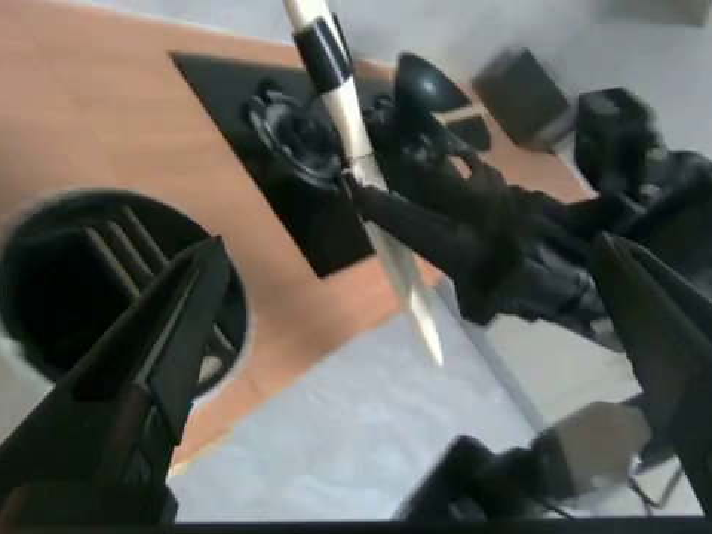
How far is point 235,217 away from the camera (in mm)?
660

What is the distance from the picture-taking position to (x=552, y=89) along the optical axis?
1565 millimetres

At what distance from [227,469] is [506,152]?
1239 mm

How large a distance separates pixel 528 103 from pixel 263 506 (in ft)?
4.89

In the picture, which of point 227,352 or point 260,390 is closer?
point 227,352

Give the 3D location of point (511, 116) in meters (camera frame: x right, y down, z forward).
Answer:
(0.540, -0.523, 1.648)

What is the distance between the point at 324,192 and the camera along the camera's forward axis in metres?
0.85

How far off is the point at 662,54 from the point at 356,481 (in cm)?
188.2

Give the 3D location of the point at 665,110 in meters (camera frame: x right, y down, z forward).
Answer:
(1.183, -0.599, 1.778)

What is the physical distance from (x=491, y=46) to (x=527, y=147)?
0.36m

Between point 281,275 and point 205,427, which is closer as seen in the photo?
point 205,427

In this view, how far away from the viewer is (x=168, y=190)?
1.984 ft

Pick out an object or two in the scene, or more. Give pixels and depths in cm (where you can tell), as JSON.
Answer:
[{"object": "black cooktop", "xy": [244, 103], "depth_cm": 81.6}, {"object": "utensil", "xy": [399, 282]}, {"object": "holder", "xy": [79, 282], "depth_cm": 25.4}]

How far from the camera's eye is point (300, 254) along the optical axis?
71.7 cm

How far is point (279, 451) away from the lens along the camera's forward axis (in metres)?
1.36

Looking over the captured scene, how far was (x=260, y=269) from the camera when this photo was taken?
640 mm

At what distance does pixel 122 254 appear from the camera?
10.94 inches

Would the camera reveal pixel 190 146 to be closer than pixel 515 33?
Yes
